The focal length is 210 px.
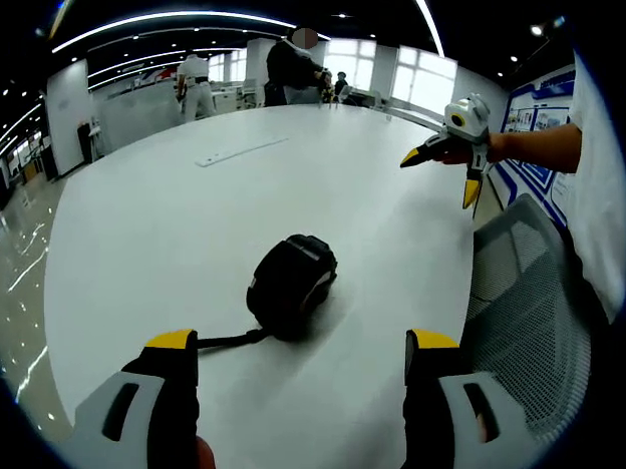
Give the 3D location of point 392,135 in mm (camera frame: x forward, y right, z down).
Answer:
(897, 386, -478)

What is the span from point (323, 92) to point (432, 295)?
1.68 m

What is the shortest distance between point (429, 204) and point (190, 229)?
1.535 ft

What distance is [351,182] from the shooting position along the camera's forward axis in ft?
1.44

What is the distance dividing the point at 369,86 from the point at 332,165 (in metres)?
5.53

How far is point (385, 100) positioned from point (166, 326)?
550.8 centimetres

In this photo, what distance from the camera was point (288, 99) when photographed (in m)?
1.28

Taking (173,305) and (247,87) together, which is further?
(247,87)

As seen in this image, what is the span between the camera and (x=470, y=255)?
0.31 metres

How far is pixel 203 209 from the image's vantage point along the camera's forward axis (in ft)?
1.04

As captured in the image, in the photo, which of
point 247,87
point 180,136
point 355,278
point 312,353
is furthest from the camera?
point 247,87

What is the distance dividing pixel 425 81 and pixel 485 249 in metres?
5.47

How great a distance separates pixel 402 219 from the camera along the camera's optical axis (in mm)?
358

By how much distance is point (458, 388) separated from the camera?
0.160 feet

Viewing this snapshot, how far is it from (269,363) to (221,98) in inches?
141.20

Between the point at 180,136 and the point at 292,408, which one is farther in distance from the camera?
the point at 180,136

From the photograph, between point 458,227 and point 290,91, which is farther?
point 290,91

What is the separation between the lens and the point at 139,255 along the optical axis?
22.7cm

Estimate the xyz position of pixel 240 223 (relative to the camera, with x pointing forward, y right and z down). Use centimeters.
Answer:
(30.1, -10.7, -1.6)

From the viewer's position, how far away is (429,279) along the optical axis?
0.26m

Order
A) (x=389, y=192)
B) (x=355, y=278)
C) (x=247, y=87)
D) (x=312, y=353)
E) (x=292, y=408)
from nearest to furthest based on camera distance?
(x=292, y=408)
(x=312, y=353)
(x=355, y=278)
(x=389, y=192)
(x=247, y=87)

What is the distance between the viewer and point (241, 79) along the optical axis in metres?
4.55

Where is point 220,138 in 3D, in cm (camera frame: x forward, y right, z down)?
(60.4, -30.6, -31.7)
